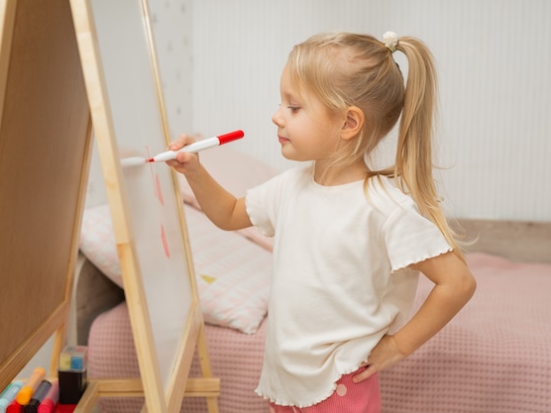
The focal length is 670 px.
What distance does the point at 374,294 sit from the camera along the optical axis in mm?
1060

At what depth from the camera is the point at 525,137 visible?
2501 millimetres

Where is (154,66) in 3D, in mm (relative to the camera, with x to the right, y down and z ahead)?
(-226, -260, 1240)

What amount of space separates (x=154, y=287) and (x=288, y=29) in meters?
1.93

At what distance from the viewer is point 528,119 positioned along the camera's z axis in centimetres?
249

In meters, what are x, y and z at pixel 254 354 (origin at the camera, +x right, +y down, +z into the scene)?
(-0.05, 0.33, 1.47)

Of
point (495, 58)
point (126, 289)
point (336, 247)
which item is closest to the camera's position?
point (126, 289)

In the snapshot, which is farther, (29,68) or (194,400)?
(194,400)

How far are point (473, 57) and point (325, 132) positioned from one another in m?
1.66

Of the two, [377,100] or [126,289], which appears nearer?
[126,289]

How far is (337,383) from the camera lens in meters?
1.07

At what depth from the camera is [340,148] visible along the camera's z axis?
42.0 inches

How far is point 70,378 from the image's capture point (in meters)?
1.15

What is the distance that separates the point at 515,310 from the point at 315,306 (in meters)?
0.92

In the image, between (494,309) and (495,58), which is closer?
(494,309)

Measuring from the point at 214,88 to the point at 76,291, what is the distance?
1379 mm

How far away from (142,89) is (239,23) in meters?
1.69

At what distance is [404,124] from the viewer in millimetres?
1069

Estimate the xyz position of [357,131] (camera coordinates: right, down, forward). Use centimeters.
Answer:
(13, -12, 104)

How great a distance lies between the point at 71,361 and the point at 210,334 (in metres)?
0.41

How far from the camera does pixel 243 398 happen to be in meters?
1.47

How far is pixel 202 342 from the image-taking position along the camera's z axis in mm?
1357

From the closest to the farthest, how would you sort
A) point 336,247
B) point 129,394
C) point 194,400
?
point 336,247, point 129,394, point 194,400
